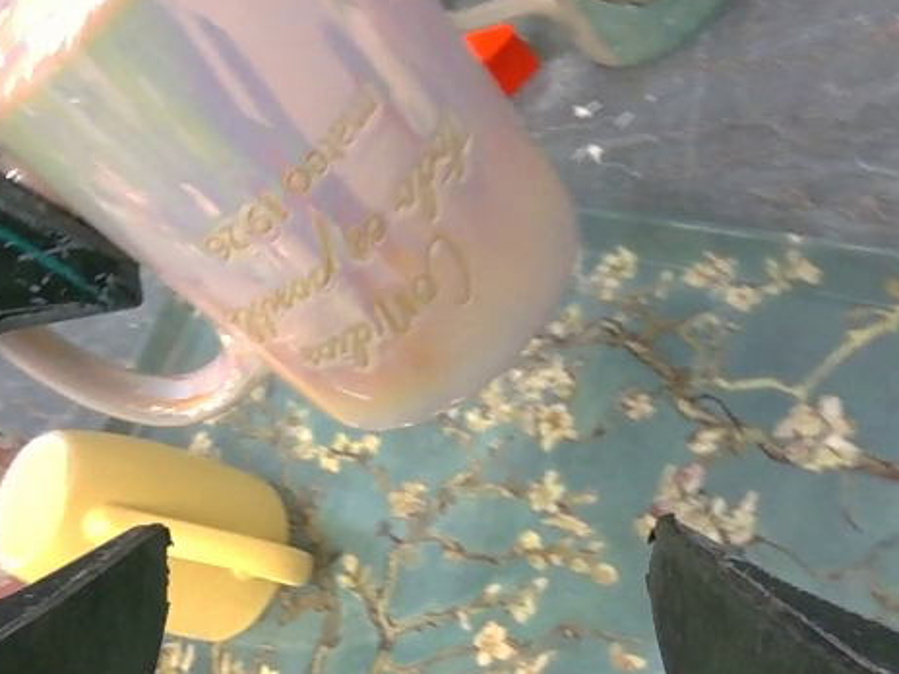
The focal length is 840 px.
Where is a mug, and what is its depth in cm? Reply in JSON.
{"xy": [316, 192], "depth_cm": 15.5}
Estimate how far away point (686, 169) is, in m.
0.324
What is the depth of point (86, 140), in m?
0.142
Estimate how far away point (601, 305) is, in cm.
32.1
